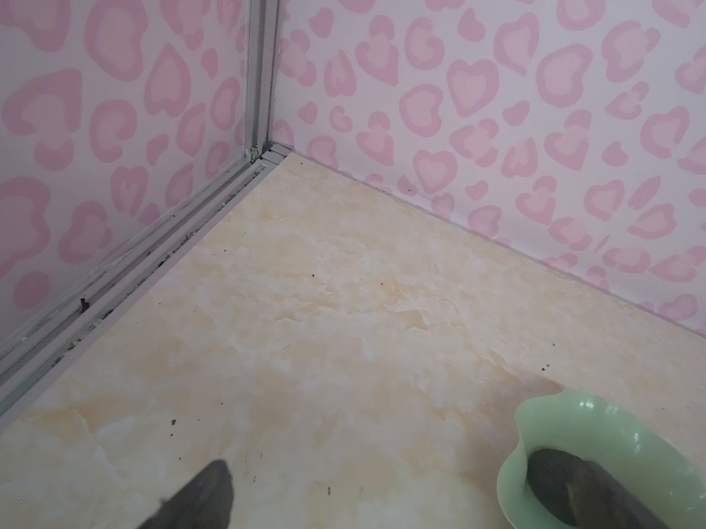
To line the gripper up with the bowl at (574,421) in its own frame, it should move 0.176 m to the right and 0.199 m down.
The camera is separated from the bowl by 0.363 m.
